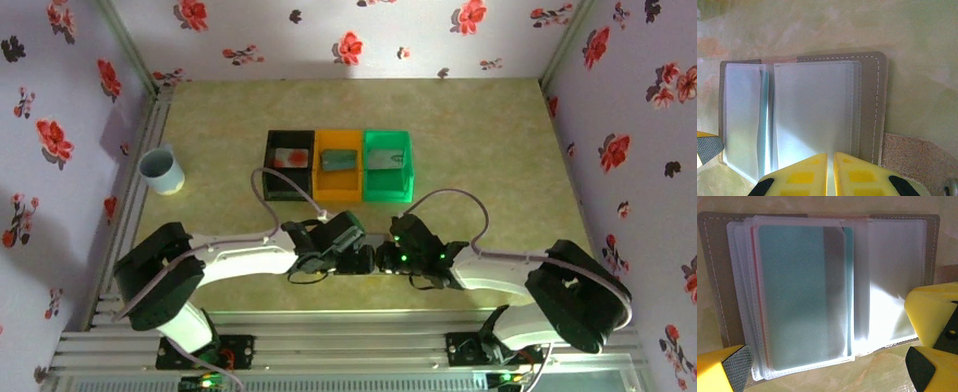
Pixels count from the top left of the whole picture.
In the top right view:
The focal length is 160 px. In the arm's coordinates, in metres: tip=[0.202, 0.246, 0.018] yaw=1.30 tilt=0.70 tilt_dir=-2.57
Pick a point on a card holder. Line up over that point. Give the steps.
Card holder: at (815, 110)
Where the gripper would land: (837, 156)
Error right in the picture ~ -0.008 m
Error up in the picture ~ 0.030 m
Picture right, in the arm's axes = (cos(yaw), sin(yaw)) = (cos(1.30), sin(1.30)) = (0.267, 0.964)
Picture up, in the arm's axes = (-sin(yaw), cos(yaw)) = (-0.964, 0.267)
Move = error right * picture right + error up * picture up = -0.008 * (0.267, 0.964) + 0.030 * (-0.964, 0.267) = (-0.031, 0.000) m
Goal = tip + move = (0.202, 0.246) + (-0.031, 0.000) = (0.171, 0.246) m
Distance to move = sqrt((-0.031)**2 + 0.000**2) = 0.031 m
Lined up before the move (within 0.02 m)? 0.031 >= 0.02, so no
